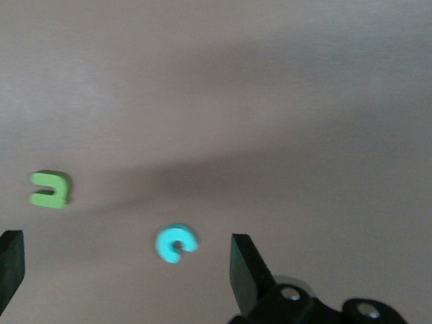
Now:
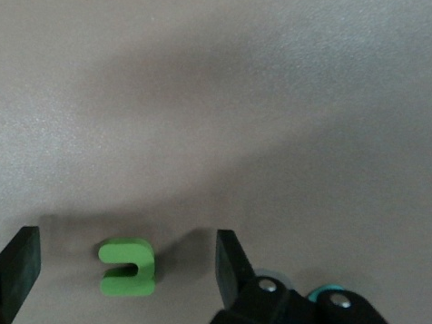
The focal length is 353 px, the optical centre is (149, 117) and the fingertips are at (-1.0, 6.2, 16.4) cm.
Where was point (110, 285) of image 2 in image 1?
[37, 198]
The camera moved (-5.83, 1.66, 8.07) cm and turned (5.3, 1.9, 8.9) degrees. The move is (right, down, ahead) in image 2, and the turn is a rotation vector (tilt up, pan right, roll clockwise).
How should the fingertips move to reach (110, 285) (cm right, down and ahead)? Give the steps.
Same point in image 1: (37, 198)
Lens distortion: small
Without the rotation = (37, 198) rotated by (-5.3, -1.9, -8.9) degrees = (38, 252)
Parallax in x = 38 - 110 = -72 px
Pixels from centre = 38 - 149 = -111 px
Depth = (focal length * move right - pixels from centre * move ahead) / parallax = (353 * (-5.83) - (-111) * 8.07) / (-72) = (-2057.99 - (-895.77)) / (-72) = -1162.22 / (-72) = 16.1 cm
Right of the camera = (x - centre x) * depth / focal length = (110 - 149) * 16.1 / 353 = -1.8 cm
Down from the camera = (y - centre y) * depth / focal length = (285 - 117) * 16.1 / 353 = 7.7 cm
Offset = (right, down, depth) - fingertips = (-1.8, 7.7, 16.1) - (-1.0, 6.2, 16.4) = (-0.8, 1.5, -0.3) cm
Would the fingertips close on that exact spot? maybe
